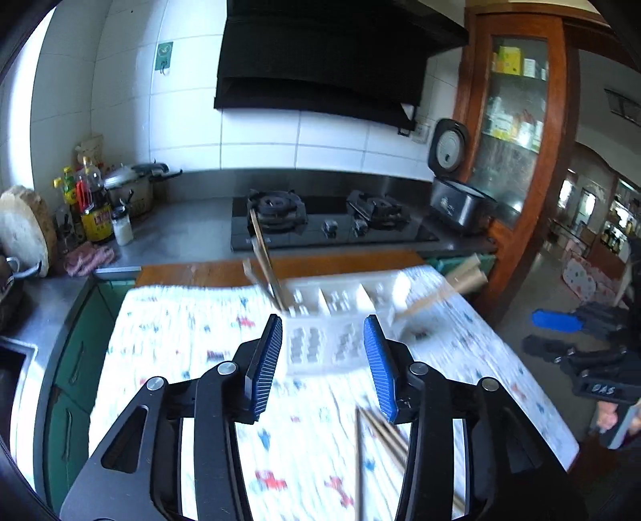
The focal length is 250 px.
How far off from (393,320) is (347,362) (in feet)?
0.306

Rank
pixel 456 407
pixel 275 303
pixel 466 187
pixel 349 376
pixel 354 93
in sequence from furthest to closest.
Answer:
pixel 466 187 > pixel 354 93 > pixel 349 376 > pixel 275 303 > pixel 456 407

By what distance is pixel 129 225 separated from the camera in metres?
0.594

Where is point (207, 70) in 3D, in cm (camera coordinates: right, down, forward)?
(-45.8, -74.5, 68.5)

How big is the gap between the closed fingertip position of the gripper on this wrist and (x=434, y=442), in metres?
0.091

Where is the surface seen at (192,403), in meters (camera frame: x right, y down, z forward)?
(-0.044, 0.048, 0.063)

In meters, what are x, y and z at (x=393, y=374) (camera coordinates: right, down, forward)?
(0.024, 0.040, 0.076)

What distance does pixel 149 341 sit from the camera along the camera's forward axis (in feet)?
1.117

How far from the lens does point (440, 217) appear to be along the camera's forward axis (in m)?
1.044

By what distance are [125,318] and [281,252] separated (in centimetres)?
44.1

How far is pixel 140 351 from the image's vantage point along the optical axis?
31.8 centimetres

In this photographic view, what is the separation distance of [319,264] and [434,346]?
0.339 m

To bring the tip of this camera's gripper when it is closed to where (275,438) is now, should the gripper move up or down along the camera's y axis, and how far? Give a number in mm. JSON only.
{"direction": "down", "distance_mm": 197}

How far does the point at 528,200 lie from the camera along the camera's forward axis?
0.789m

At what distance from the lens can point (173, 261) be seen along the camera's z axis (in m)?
0.561

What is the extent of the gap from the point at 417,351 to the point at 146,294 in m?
0.559

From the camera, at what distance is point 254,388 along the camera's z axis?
0.072 m

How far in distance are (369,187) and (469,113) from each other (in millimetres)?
738

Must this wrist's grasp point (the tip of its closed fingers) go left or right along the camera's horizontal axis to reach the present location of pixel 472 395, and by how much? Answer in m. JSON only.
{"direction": "right", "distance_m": 0.052}

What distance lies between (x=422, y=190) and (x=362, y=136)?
1.578 feet

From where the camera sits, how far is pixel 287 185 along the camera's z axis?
1.053m

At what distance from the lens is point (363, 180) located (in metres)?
1.152

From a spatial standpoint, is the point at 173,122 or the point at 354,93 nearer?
the point at 173,122

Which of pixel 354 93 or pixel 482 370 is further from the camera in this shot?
pixel 354 93

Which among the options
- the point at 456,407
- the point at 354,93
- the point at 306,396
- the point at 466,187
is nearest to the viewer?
the point at 456,407

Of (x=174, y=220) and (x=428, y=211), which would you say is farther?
(x=428, y=211)

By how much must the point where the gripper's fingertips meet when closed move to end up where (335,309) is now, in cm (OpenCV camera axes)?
(1.8, 3.9, 22.7)
